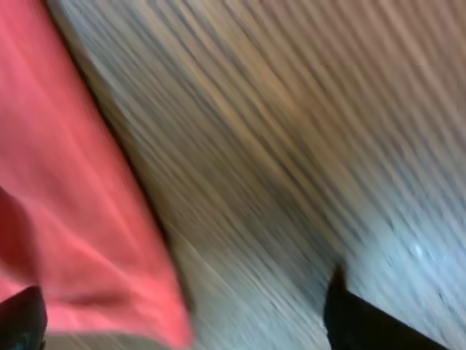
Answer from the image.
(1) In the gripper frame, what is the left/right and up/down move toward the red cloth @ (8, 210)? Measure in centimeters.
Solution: Left: 5.5 cm / up: 2.2 cm
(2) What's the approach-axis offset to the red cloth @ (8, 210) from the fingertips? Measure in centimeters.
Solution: 1.4 cm
